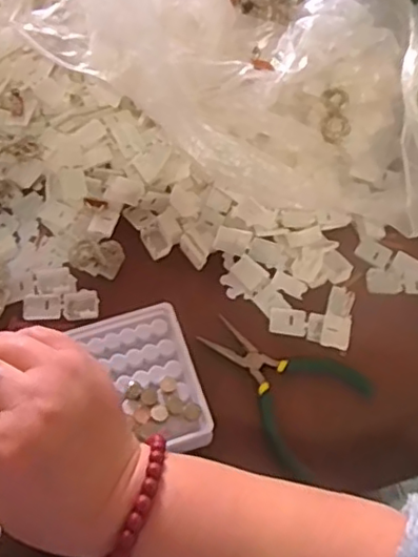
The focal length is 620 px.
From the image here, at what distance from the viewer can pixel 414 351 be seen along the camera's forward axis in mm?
494

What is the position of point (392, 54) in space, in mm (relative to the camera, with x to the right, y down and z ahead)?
(156, -193, 513)

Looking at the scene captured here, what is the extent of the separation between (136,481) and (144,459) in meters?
0.01

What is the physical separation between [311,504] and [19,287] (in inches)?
10.67

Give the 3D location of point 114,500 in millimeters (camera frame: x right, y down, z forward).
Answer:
(-45, 101, 306)

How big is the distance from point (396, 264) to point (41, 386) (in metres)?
0.34

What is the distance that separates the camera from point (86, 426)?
0.972ft

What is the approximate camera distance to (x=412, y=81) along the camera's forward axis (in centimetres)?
47.4

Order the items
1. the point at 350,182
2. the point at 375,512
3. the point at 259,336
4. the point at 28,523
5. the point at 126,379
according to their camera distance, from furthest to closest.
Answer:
1. the point at 350,182
2. the point at 259,336
3. the point at 126,379
4. the point at 375,512
5. the point at 28,523

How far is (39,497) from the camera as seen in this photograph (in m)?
0.29

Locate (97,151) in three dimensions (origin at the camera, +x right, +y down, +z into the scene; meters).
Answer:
(-0.096, -0.110, 0.516)

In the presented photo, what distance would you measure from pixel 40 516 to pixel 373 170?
397mm

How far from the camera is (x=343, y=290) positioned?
0.51 metres

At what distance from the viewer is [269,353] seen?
18.86 inches

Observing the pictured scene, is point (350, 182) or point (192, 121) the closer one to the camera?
point (192, 121)

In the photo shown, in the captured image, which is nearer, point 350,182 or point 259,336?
point 259,336

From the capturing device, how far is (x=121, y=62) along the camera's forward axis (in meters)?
0.48

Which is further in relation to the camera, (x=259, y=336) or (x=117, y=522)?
(x=259, y=336)

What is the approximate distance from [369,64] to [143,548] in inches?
15.95

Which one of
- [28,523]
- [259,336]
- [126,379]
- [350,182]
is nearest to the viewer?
[28,523]

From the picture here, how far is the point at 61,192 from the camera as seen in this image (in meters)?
0.51

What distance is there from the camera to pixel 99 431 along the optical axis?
302mm

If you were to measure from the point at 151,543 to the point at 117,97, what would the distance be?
0.35 meters
